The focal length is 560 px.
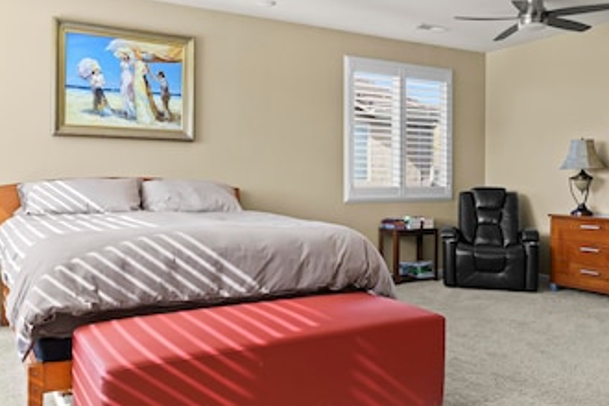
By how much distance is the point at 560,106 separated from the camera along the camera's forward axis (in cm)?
589

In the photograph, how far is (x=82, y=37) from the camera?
422 cm

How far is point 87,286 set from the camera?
7.18 ft

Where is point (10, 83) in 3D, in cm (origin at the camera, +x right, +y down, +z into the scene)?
(-219, -89, 400)

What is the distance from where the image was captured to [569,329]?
416 centimetres

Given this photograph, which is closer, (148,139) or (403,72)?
(148,139)

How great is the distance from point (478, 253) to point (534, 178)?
1.31 metres

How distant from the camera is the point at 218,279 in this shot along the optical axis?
2.49 meters

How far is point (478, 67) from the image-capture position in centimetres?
659

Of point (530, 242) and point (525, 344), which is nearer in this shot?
point (525, 344)

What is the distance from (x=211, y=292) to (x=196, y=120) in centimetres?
259

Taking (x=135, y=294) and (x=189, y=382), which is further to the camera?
(x=135, y=294)

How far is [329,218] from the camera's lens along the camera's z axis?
560 centimetres

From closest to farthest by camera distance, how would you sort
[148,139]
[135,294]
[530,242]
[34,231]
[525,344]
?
1. [135,294]
2. [34,231]
3. [525,344]
4. [148,139]
5. [530,242]

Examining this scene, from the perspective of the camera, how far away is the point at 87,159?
4.32m

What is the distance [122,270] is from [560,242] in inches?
179

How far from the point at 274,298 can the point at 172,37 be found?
282cm

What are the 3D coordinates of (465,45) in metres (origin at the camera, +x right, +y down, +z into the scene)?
(1.77, -1.76, 6.26)

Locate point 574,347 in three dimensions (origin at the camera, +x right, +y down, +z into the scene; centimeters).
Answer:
(170, 91, 370)

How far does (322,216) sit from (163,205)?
1.83 m

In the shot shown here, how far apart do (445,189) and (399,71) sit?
1.44m

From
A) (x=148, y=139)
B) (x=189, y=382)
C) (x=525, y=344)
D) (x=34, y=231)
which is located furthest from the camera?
(x=148, y=139)

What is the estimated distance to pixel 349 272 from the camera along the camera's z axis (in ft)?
9.19
